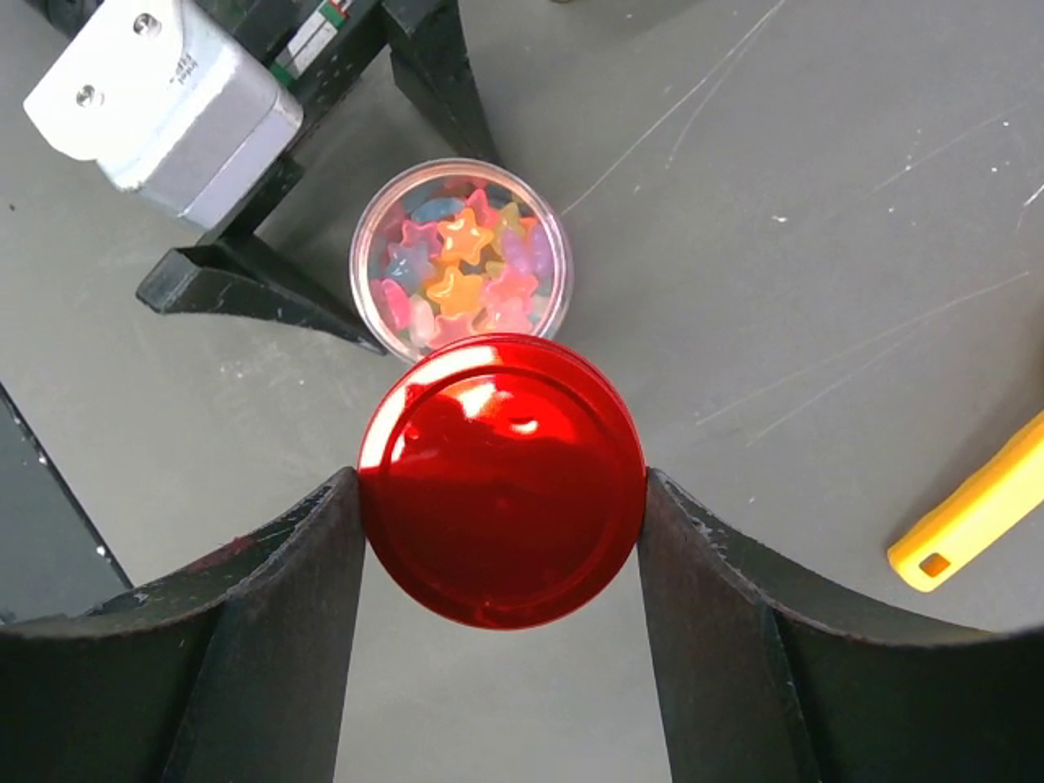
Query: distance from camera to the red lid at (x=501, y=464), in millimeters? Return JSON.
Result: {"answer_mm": 134}
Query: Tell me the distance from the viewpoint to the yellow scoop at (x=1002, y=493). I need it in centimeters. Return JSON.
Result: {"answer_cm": 29.4}
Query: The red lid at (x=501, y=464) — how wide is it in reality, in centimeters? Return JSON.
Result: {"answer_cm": 6.0}
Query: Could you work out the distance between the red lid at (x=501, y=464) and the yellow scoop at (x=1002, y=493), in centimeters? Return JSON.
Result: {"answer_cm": 28.1}
